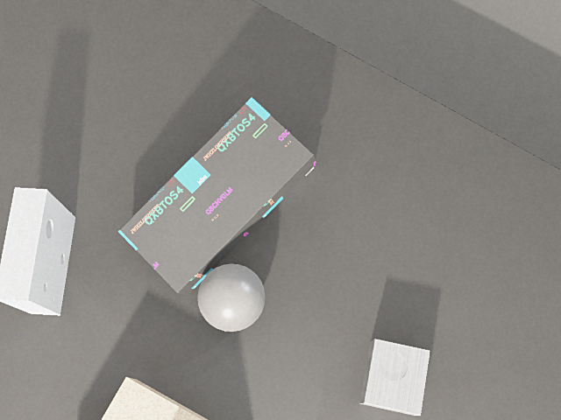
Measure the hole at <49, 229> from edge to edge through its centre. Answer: 0.019 m.
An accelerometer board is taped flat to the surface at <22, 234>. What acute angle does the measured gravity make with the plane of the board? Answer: 90 degrees.
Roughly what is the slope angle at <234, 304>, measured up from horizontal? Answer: 23 degrees.
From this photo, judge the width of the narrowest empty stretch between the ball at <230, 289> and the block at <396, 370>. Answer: 0.113 m.
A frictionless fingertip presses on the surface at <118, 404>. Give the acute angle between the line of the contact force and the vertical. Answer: 0 degrees.
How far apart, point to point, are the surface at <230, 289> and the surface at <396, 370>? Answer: 0.179 m.
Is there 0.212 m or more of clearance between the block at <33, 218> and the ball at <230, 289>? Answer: No.
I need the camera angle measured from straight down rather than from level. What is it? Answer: 17 degrees.
